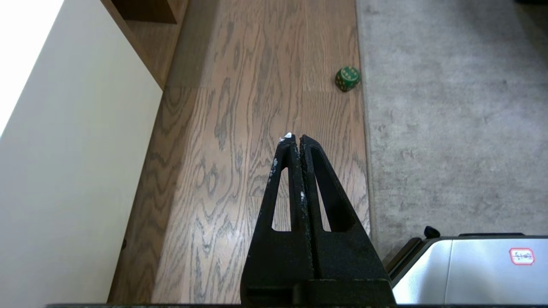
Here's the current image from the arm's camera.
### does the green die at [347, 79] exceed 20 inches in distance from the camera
yes

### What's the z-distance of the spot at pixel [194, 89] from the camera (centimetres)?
Around 78.2 centimetres.

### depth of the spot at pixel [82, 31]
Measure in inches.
Roughly 14.7 inches from the viewpoint.

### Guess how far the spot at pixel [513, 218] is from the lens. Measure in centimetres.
Somewhere near 65.1 centimetres.

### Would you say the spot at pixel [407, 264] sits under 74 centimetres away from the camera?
yes

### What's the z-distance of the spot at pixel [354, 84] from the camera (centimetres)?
It's 74.9 centimetres away.

